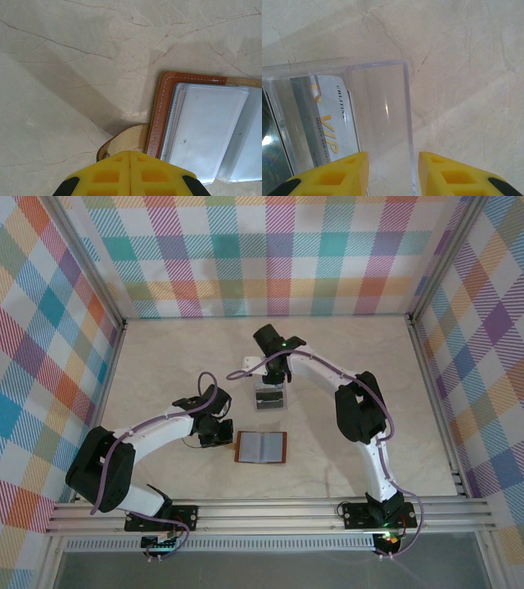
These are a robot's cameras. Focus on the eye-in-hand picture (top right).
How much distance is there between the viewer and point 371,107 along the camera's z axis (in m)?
0.158

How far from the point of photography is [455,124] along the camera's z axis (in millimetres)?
204

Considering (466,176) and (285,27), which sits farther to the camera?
(285,27)

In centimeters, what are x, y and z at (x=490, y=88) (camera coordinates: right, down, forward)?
(12.0, -1.2, 21.2)

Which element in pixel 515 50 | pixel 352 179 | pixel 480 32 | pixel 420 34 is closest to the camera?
pixel 352 179

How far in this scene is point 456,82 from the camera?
18.9 cm

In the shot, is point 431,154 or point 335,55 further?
point 335,55

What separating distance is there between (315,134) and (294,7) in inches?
3.67

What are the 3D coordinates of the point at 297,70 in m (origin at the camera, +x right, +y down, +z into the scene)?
(-0.070, -0.020, 0.123)

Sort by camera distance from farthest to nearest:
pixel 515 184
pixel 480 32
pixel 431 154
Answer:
pixel 515 184 > pixel 480 32 > pixel 431 154

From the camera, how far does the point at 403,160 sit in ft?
0.615

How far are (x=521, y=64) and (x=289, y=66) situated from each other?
265 mm

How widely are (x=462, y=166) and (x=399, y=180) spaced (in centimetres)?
13.8

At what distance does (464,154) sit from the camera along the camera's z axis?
0.224m

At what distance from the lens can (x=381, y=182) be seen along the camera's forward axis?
7.21 inches

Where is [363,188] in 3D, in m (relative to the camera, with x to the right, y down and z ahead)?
(-0.014, 0.044, 0.081)

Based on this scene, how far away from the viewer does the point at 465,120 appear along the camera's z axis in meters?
0.209

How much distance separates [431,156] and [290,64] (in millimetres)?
117

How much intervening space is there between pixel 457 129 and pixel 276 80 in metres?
0.191

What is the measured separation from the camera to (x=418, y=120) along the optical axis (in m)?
0.182

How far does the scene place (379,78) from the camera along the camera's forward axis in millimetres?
154

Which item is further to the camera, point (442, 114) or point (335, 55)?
point (442, 114)

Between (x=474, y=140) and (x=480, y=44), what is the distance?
12.1 centimetres
